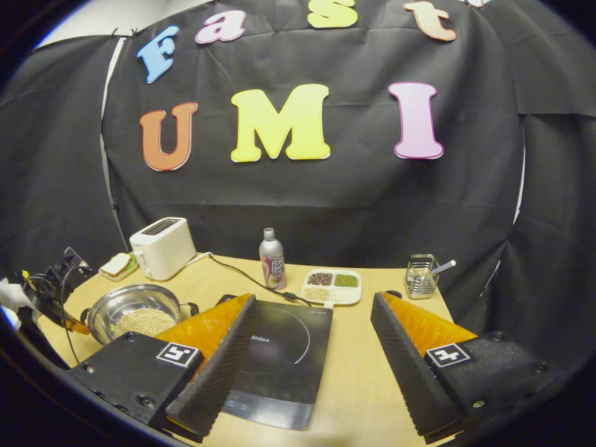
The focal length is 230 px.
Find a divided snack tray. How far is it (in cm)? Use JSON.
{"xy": [332, 286], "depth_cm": 61.3}
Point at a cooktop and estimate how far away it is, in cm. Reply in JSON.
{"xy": [283, 355], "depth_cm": 34.1}
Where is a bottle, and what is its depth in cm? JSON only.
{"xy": [271, 268], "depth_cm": 59.5}
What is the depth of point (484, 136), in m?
0.606
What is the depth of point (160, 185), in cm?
82.9
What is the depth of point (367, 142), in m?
0.693
